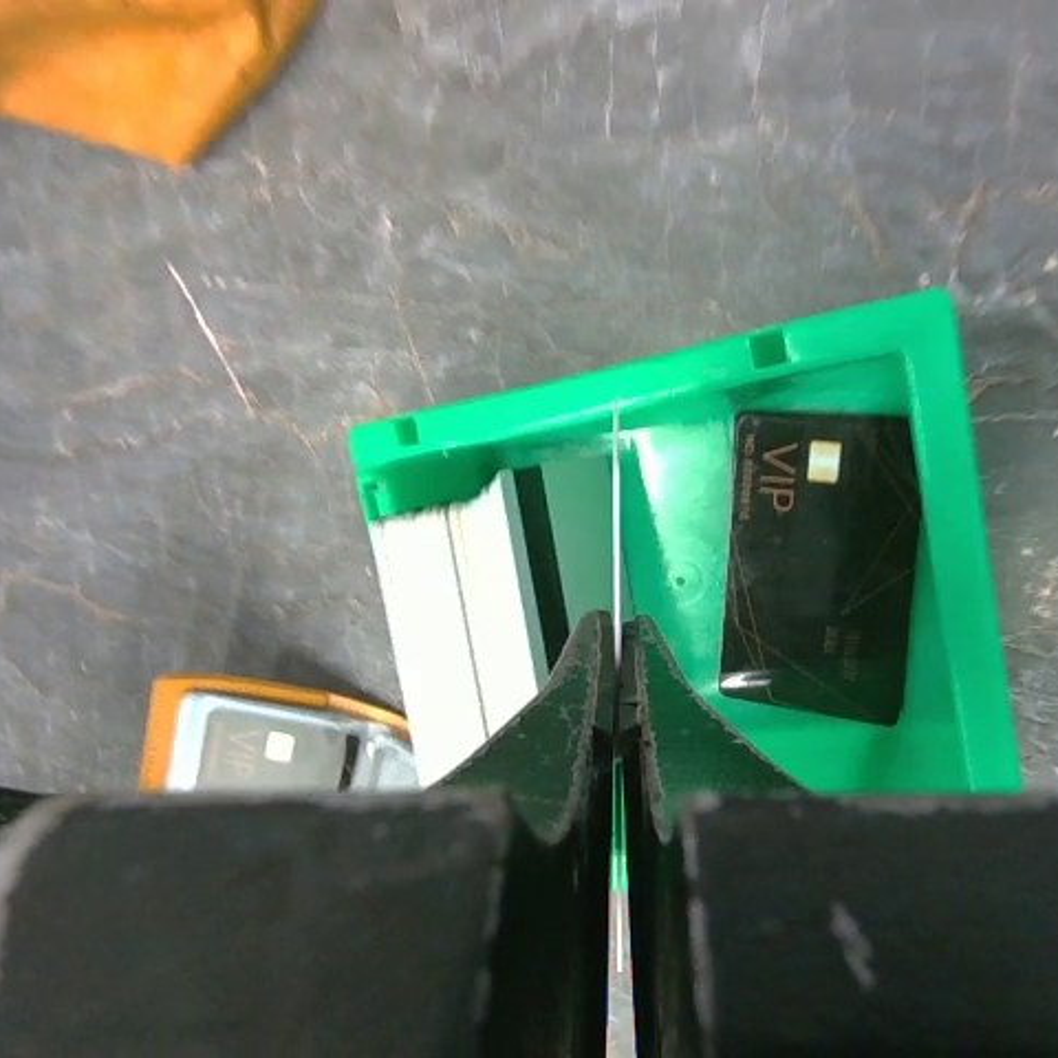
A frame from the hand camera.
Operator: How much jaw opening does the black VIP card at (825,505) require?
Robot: 0.052 m
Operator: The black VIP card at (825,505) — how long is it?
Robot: 0.087 m
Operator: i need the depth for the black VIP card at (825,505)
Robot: 0.247 m
